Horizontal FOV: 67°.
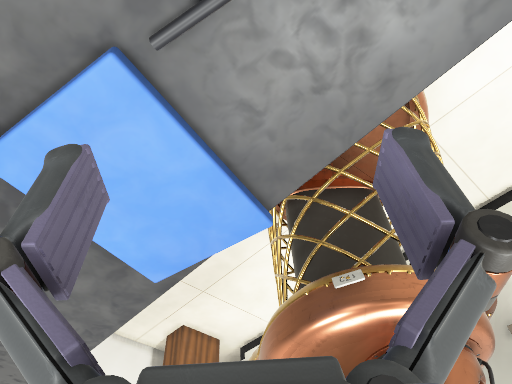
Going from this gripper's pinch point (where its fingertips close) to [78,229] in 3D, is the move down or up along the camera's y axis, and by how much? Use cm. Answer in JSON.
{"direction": "down", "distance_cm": 2.1}

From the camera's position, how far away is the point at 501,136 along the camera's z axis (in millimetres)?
1342

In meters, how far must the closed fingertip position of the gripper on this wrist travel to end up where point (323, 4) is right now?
0.22

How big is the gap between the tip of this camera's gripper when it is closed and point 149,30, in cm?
22.3

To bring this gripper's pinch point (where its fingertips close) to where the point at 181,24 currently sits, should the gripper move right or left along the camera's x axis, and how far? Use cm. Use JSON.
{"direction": "left", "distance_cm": 5.1}

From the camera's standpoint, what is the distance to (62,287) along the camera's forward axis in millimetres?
106

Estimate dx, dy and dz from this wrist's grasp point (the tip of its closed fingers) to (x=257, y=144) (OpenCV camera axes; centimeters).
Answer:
(0.7, -3.7, 24.7)

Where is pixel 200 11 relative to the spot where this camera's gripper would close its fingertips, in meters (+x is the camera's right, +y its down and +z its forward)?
(-0.036, -0.125, 0.153)

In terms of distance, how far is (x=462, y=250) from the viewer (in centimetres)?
8.8

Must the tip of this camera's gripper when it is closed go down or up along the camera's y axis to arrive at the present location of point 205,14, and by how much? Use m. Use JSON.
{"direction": "up", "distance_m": 0.123}

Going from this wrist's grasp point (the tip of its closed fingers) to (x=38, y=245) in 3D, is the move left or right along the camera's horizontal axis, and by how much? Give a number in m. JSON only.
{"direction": "left", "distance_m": 0.048}

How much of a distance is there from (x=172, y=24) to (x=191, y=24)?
0.048 ft

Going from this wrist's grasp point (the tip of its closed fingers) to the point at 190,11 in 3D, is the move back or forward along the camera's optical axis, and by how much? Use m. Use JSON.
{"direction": "forward", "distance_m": 0.155}

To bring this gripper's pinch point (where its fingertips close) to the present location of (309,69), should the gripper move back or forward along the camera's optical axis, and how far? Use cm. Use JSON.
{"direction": "forward", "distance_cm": 19.9}

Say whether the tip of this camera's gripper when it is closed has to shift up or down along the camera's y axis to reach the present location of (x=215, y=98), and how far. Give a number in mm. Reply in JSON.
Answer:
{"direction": "up", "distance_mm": 74}

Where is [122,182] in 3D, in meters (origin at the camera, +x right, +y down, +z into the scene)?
(-0.132, -0.009, 0.384)

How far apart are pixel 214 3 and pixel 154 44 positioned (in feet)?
0.19

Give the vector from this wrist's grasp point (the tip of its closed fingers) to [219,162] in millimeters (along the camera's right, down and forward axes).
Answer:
(-30, -19, 247)

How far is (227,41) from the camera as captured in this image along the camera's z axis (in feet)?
1.04
